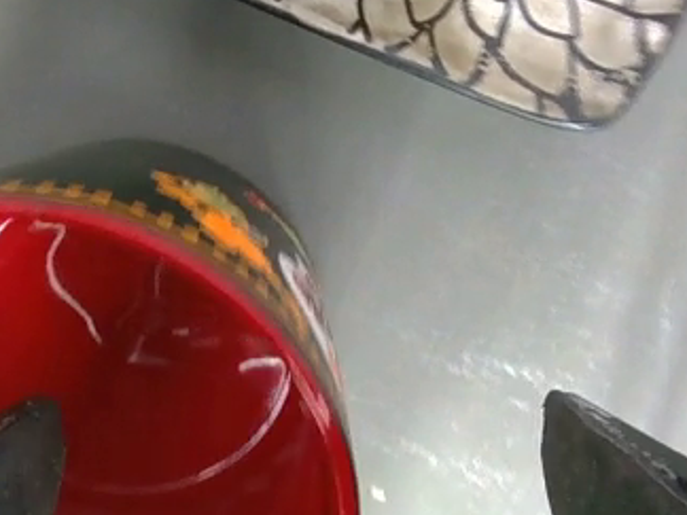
Pushing it toward the image centre, which direction does the red-lined mug at pixel <92, 435> go: right or left?
right
Trimming one side off the image so that the floral plate at pixel <516, 1> stays in, which side goes, the left or right?
left
Suppose a camera move to centre the red-lined mug at pixel <92, 435> is too small. Which side of centre will the red-lined mug at pixel <92, 435> still be on, left or right?
left
